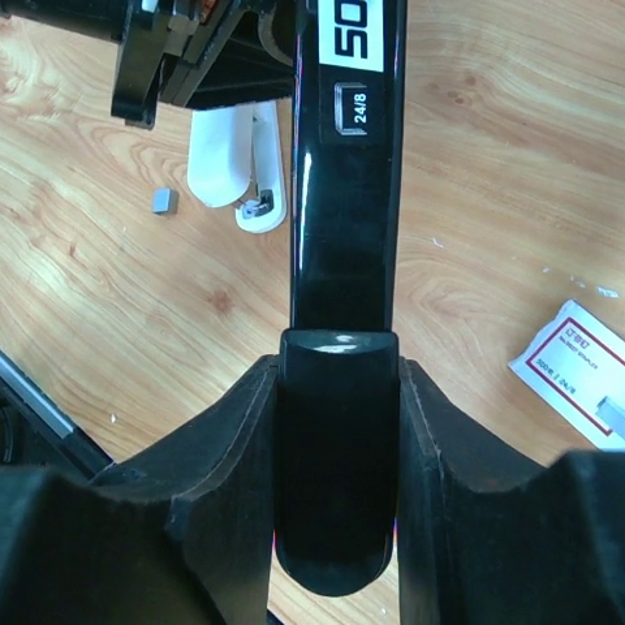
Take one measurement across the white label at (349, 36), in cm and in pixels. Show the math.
True span ≈ 1.4 cm
Edge pixels: (318, 36), (383, 36)
Apparent span = 383 - 318 = 65 px
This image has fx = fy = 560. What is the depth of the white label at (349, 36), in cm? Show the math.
Distance = focal length · true span / apparent span = 560 · 1.4 / 65 = 12.1 cm
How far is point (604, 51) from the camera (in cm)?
25.7
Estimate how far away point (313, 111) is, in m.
0.118
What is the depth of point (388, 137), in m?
0.120
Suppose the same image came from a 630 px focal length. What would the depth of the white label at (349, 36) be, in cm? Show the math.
Distance = focal length · true span / apparent span = 630 · 1.4 / 65 = 13.6 cm
